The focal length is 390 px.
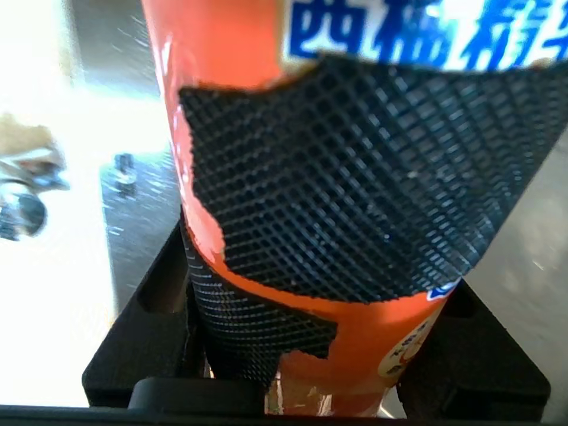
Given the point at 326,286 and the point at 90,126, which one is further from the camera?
the point at 90,126

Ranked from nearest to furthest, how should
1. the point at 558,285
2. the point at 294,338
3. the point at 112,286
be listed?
1. the point at 294,338
2. the point at 558,285
3. the point at 112,286

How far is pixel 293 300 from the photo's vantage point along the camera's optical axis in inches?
2.59

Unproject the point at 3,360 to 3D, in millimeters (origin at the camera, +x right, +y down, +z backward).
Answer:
(-369, 194, -476)

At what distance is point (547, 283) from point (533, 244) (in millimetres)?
31

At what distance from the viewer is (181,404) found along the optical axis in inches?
2.52

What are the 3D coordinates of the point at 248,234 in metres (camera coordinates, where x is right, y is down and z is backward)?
(-0.006, 0.003, -0.060)

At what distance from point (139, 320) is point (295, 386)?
3.7cm

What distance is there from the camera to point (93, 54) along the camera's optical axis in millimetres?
311

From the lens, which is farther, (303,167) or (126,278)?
(126,278)

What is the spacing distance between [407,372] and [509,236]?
0.256 meters

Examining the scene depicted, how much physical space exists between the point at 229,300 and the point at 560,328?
31.8cm

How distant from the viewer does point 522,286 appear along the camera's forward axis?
1.002ft

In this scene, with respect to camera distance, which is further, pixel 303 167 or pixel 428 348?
pixel 428 348

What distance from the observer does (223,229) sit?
62mm

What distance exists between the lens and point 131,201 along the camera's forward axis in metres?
0.393

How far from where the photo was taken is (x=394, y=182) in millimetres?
51

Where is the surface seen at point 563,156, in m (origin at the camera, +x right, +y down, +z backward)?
(0.185, -0.037, -0.265)

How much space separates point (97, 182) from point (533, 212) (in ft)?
1.217

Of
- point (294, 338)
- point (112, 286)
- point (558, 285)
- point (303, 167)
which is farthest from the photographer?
point (112, 286)

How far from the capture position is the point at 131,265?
0.423 meters

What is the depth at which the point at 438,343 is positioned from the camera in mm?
83

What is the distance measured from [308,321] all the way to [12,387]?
0.619m
